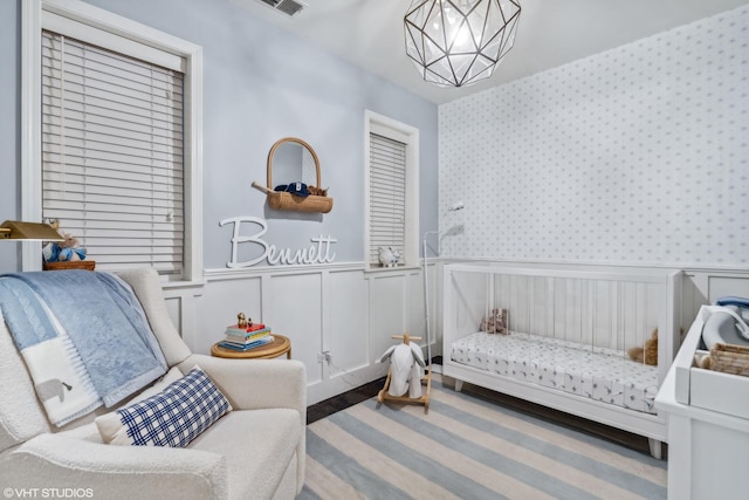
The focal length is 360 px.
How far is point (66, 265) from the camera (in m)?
1.457
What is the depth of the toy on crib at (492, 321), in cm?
286.5
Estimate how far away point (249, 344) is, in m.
1.801
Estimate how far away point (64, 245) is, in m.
1.489
